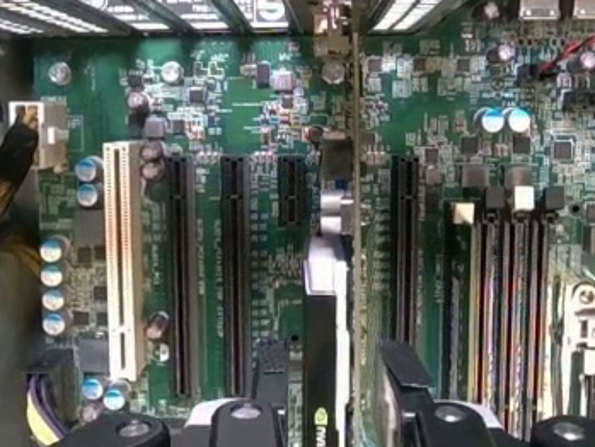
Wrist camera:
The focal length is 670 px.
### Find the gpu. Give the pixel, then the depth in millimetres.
(323, 325), 174 millimeters

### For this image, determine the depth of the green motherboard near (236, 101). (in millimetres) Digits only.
240

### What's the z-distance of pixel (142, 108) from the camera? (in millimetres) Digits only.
238

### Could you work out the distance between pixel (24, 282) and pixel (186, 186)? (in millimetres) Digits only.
73

